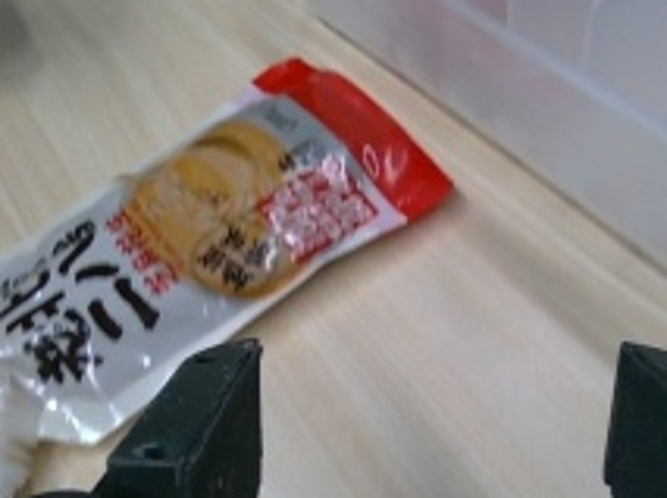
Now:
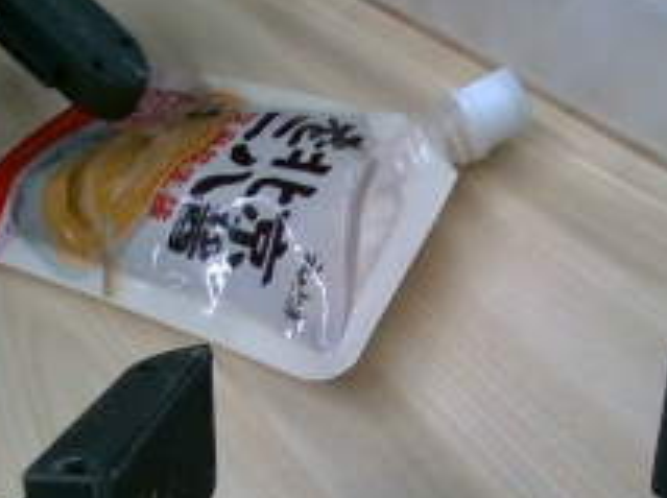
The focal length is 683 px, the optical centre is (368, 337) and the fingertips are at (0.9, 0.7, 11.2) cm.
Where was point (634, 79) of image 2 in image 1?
[637, 191]
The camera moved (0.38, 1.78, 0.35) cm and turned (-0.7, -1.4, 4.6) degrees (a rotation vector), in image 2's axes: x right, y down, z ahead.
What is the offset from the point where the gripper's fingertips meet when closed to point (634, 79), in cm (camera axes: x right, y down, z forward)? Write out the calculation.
Match in image 1: (637, 191)
Lens distortion: small
Corrected for the turn = (637, 191) rotated by (0.7, 1.4, -4.6) degrees = (644, 159)
Disparity in y = 159 - 79 = 80 px
Pixels from centre = 159 - 337 = -178 px
Depth = (focal length * move down - pixels from centre * move ahead) / disparity = (683 * 1.78 - (-178) * 0.35) / 80 = (1215.74 - (-62.3)) / 80 = 1278.04 / 80 = 16.0 cm
Right of the camera = (x - centre x) * depth / focal length = (634 - 368) * 16.0 / 683 = 6.2 cm
Down from the camera = (y - centre y) * depth / focal length = (79 - 337) * 16.0 / 683 = -6.0 cm
Offset = (right, down, depth) - fingertips = (6.2, -6.0, 16.0) - (0.9, 0.7, 11.2) = (5.3, -6.7, 4.8) cm
Between the fingers? no
